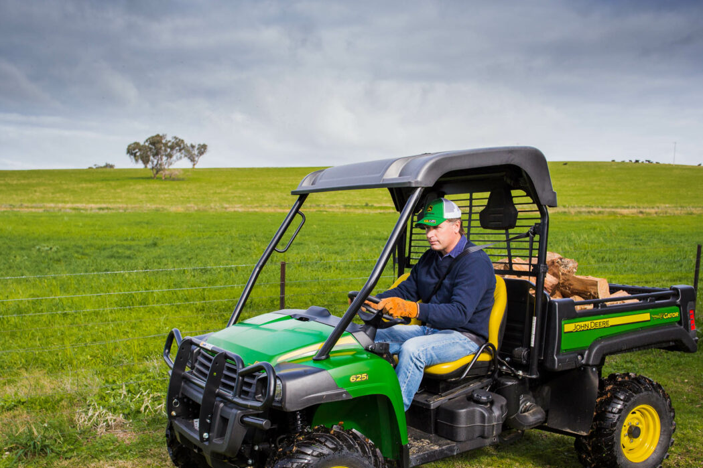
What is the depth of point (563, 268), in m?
6.195
